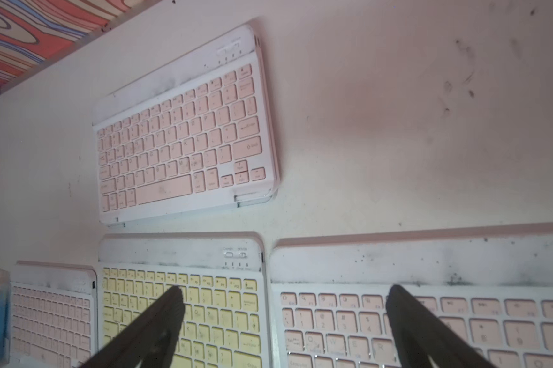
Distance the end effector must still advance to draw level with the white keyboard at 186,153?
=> Around 14.9 centimetres forward.
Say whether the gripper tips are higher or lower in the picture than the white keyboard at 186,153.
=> In the picture, the gripper tips appear lower than the white keyboard at 186,153.
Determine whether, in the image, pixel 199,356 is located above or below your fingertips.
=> Pixel 199,356 appears below the fingertips in the image.
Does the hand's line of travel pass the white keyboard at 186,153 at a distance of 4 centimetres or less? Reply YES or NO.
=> NO
